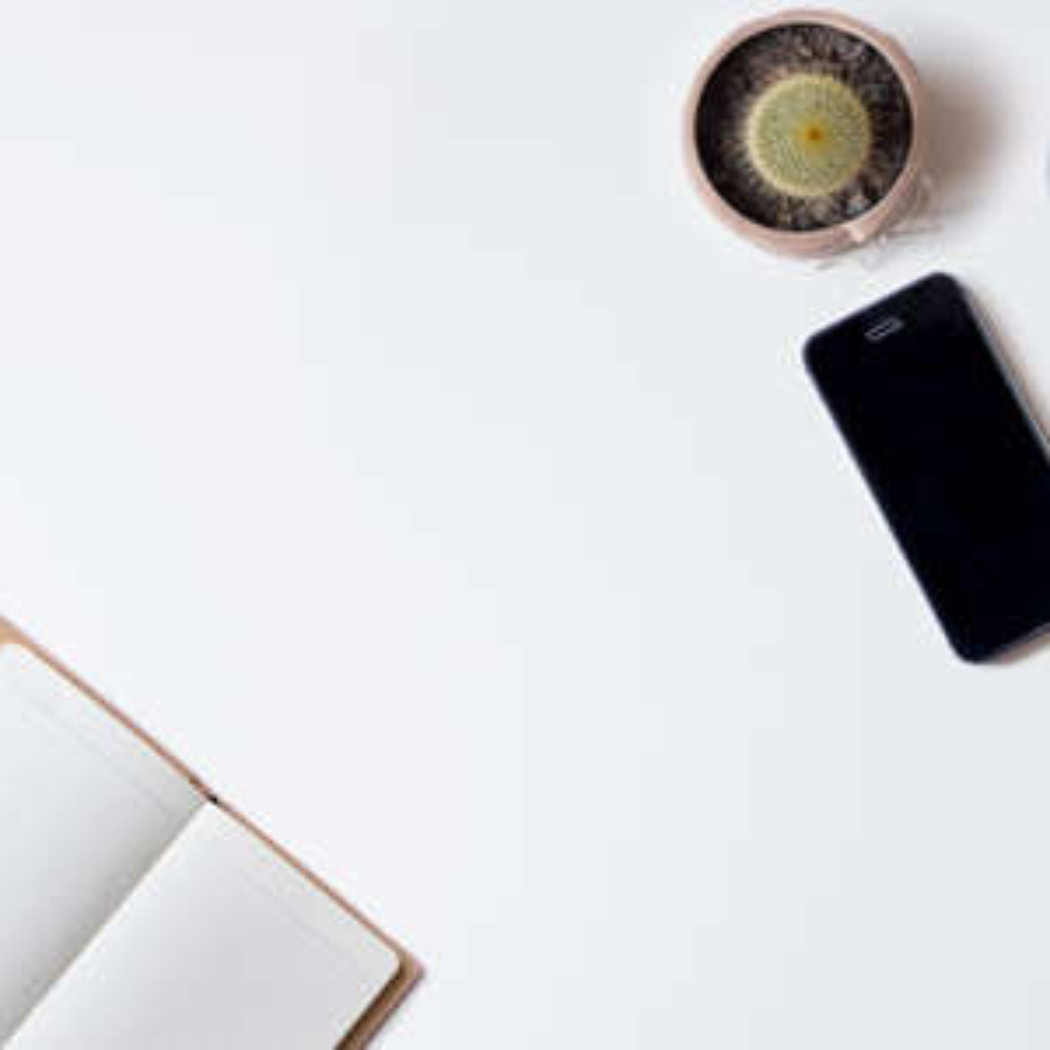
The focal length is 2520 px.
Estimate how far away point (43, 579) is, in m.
1.008
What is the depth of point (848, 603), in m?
0.966
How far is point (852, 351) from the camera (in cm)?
96.5
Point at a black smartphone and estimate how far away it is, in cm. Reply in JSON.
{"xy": [957, 467], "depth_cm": 96.1}
